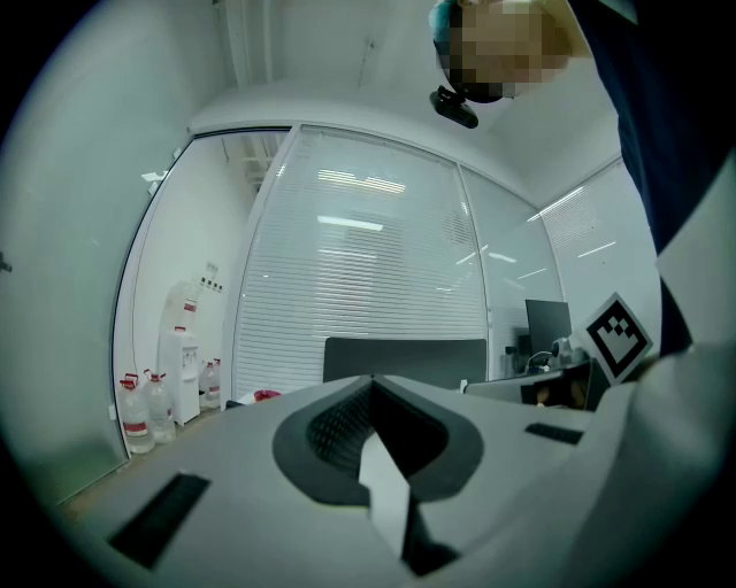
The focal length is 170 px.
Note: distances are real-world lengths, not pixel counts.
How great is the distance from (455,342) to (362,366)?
45.3 cm

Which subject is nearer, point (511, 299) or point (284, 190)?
point (284, 190)

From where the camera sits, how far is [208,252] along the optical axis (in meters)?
1.653

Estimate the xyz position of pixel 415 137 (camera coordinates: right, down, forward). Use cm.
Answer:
(38.9, -127.6, 110.6)

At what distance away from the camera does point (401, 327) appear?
0.759 meters

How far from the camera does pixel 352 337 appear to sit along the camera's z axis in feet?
2.317

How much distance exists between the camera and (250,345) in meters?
0.604

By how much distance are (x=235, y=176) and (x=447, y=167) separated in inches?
107.37

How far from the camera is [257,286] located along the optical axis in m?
0.659

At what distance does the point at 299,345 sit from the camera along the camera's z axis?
0.652m

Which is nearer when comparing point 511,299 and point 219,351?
point 511,299

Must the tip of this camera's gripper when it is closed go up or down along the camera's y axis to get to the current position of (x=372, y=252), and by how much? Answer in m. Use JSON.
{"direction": "up", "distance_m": 0.247}

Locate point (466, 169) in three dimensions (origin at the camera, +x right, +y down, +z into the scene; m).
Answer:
(0.842, -1.061, 1.182)

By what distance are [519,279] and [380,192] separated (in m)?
1.145

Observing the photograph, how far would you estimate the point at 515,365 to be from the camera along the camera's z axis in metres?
0.824

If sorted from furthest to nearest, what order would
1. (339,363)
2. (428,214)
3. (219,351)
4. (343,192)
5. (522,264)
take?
(219,351), (522,264), (428,214), (343,192), (339,363)

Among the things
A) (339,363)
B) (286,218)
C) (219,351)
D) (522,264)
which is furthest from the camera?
(219,351)

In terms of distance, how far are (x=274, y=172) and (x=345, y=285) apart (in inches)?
29.77

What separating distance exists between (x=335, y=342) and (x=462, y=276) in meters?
0.764

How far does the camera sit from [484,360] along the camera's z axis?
0.771 meters

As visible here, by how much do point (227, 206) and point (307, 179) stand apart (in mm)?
2001

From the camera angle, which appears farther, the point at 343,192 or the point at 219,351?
the point at 219,351

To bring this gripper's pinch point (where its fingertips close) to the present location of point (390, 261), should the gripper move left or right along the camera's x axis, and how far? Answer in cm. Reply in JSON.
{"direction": "right", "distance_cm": 9.9}

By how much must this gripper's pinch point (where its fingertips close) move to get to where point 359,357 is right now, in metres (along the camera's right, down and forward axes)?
(-0.042, 0.200, 0.537)

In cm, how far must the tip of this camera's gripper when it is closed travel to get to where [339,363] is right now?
57.3

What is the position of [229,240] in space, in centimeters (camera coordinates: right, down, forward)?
(-203.1, -76.5, 208.5)

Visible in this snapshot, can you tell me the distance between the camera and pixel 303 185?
81.0 centimetres
